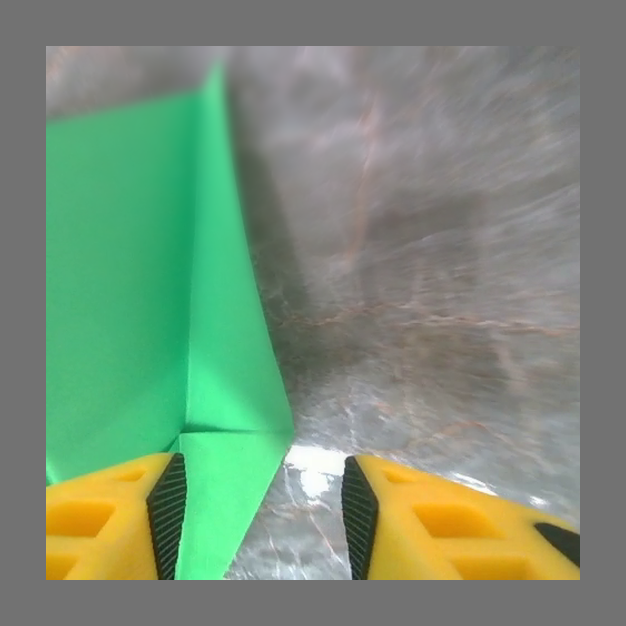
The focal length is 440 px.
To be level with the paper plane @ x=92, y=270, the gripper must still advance 0.03 m.
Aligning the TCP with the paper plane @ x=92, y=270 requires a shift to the left.
